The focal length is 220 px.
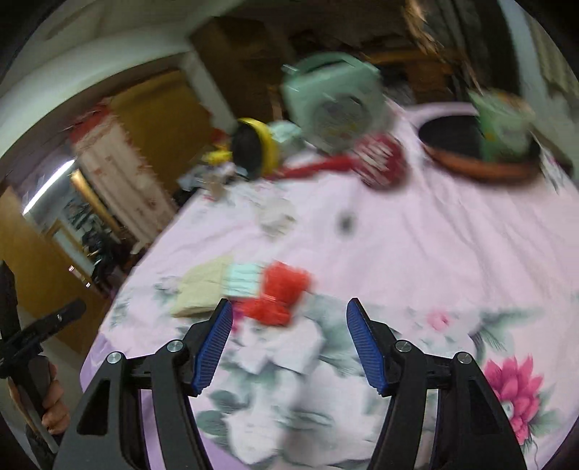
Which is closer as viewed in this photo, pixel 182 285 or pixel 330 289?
pixel 330 289

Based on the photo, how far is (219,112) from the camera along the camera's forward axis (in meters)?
2.146

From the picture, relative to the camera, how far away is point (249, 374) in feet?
0.617

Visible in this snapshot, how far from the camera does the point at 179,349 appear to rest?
7.0 centimetres

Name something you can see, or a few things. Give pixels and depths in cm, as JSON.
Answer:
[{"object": "beige bag", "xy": [205, 285], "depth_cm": 27.6}]

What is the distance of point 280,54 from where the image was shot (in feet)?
7.911

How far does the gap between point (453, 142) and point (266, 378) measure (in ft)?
1.584

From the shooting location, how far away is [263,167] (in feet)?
1.585

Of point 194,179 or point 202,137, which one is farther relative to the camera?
point 202,137

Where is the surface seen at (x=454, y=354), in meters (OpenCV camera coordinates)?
(0.128, 0.085, 0.124)

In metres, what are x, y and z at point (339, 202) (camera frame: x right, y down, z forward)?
(0.068, -0.061, 0.302)

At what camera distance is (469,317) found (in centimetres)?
13.6

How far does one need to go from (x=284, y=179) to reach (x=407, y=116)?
334 millimetres

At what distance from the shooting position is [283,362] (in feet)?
0.605

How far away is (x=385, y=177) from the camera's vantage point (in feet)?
0.919

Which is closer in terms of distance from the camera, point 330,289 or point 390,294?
point 390,294

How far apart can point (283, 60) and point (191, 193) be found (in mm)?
2512

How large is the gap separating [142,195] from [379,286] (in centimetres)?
197.5
